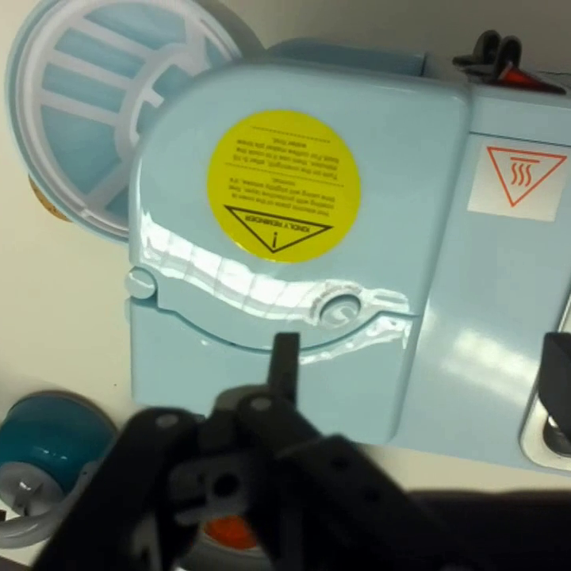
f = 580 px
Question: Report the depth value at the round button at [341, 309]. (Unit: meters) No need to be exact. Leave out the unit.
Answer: 0.26

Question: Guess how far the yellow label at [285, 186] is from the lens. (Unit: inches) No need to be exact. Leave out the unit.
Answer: 10

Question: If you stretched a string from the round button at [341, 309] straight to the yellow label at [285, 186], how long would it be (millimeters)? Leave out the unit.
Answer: 61

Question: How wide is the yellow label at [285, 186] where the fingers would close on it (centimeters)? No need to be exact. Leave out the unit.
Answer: 7

